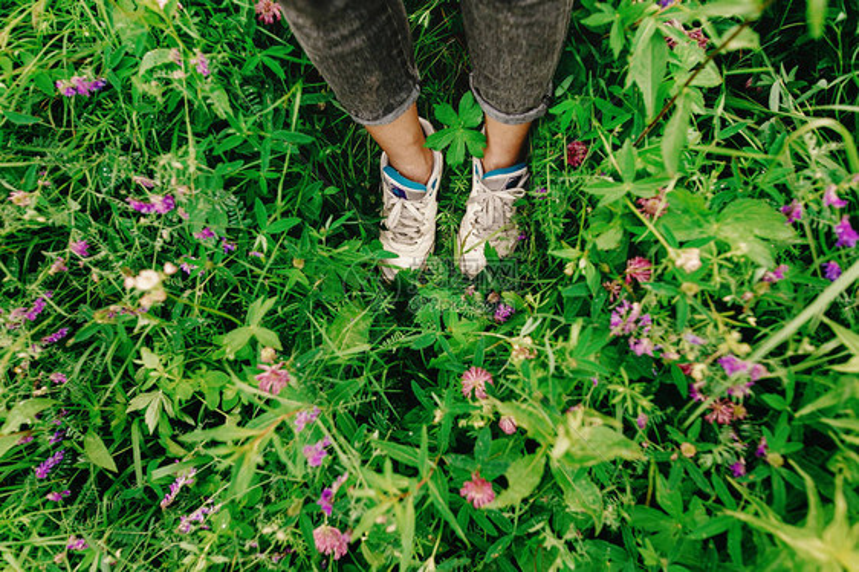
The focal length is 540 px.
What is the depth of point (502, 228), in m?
0.828
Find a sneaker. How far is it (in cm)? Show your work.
Location: (408, 214)
Edges: (392, 280), (422, 120)
Span in the image = sqrt((422 - 392)**2 + (280 - 120)**2) = 163 px
Actual span ~ 26.3 cm
Distance = focal length * actual span / span in the image = 540 * 26.3 / 163 = 87.1 cm
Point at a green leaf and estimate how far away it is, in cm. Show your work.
Location: (520, 481)
Edges: (499, 507), (543, 455)
Span in the image = sqrt((543 - 499)**2 + (507 - 455)**2) = 68 px
Actual span ~ 7.0 cm
Distance = focal length * actual span / span in the image = 540 * 7.0 / 68 = 55.6 cm
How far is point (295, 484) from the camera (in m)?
0.660
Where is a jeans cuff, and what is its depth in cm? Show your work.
Location: (509, 117)
Edges: (474, 98), (543, 115)
Span in the image = sqrt((543 - 474)**2 + (115 - 98)**2) = 71 px
Actual span ~ 9.2 cm
Distance = focal length * actual span / span in the image = 540 * 9.2 / 71 = 70.0 cm
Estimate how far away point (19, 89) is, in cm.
71.2
